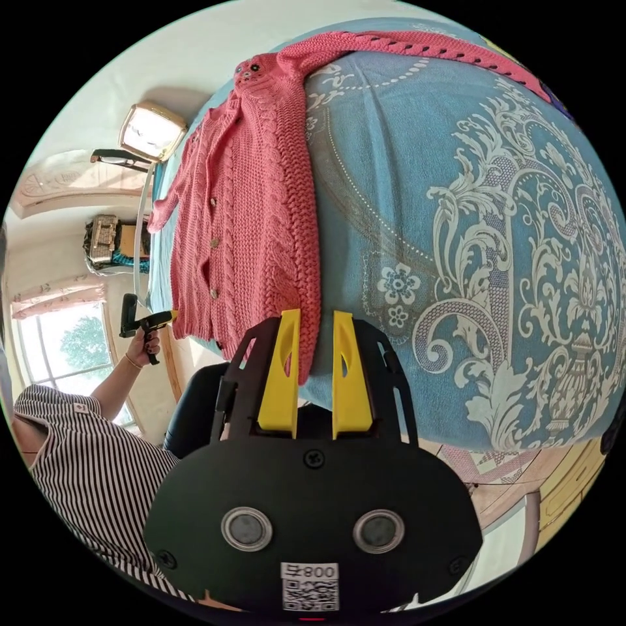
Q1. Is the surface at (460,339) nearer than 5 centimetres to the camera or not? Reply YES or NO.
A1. NO

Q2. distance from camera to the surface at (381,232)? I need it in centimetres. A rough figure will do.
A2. 13 centimetres

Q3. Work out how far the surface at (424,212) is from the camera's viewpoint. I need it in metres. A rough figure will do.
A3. 0.11 metres

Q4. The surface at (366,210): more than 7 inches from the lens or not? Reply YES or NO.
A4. NO

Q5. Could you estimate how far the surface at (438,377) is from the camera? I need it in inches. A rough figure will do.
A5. 5 inches

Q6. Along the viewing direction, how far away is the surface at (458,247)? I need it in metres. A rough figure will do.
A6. 0.10 metres

